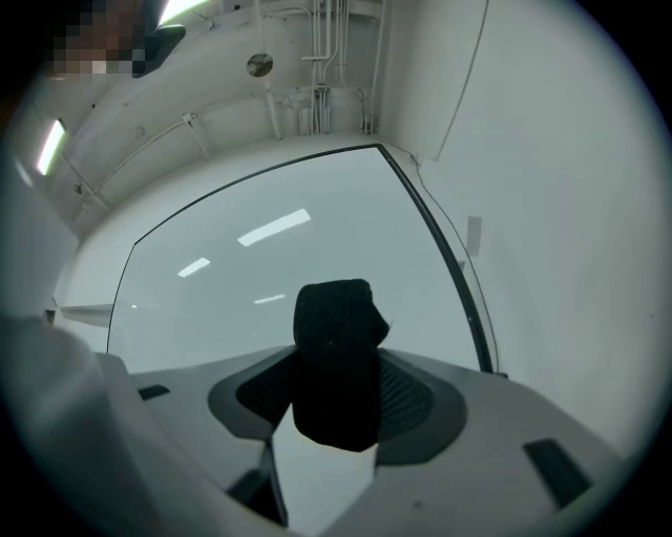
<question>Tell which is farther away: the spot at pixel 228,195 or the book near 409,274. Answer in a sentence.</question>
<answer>I can't find the book in this picture.</answer>
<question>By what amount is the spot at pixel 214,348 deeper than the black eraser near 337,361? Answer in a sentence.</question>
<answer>The offset in depth of the spot at pixel 214,348 relative to the black eraser near 337,361 is 10.0 cm.</answer>
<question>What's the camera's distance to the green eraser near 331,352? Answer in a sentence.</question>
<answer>I don't see a green eraser.</answer>
